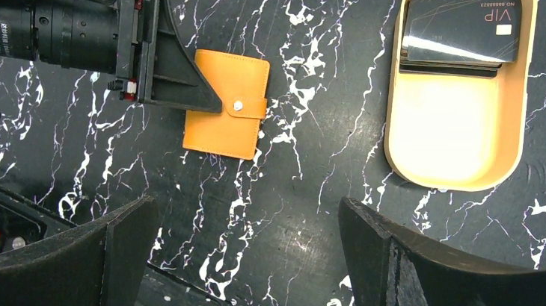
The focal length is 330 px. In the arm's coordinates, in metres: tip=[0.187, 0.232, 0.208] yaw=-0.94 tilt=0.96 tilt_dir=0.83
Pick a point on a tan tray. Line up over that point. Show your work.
Tan tray: at (455, 119)
Where the gripper would land: (303, 192)
Gap right in the image ≈ 0.145 m
Gap up in the image ≈ 0.068 m
Image right, in the arm's axes = (cos(yaw), sin(yaw)) = (cos(-0.94), sin(-0.94)) = (0.590, -0.808)
Image up, in the arm's axes = (-sin(yaw), cos(yaw)) = (0.808, 0.590)
Move = gap right · image right + gap up · image up = 0.145 · (0.590, -0.808) + 0.068 · (0.808, 0.590) = (0.140, -0.077) m
New position = tip + move = (0.187, 0.232) + (0.140, -0.077) = (0.327, 0.155) m
Distance to move = √(0.140² + (-0.077)²) = 0.160 m
Lined up before moving (within 0.02 m)? 0.160 ≥ 0.02, so no
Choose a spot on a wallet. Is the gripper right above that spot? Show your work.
Wallet: at (221, 133)
Where the gripper would land: (303, 192)
Gap right in the image ≈ -0.079 m
Gap up in the image ≈ 0.063 m
Image right, in the arm's axes = (cos(yaw), sin(yaw)) = (cos(-0.94), sin(-0.94)) = (0.590, -0.808)
Image up, in the arm's axes = (-sin(yaw), cos(yaw)) = (0.808, 0.590)
Move = gap right · image right + gap up · image up = -0.079 · (0.590, -0.808) + 0.063 · (0.808, 0.590) = (0.004, 0.101) m
New position = tip + move = (0.187, 0.232) + (0.004, 0.101) = (0.191, 0.333) m
Distance to move = √(0.004² + 0.101²) = 0.101 m
Lined up (within 0.02 m)? 0.101 ≥ 0.02, so no
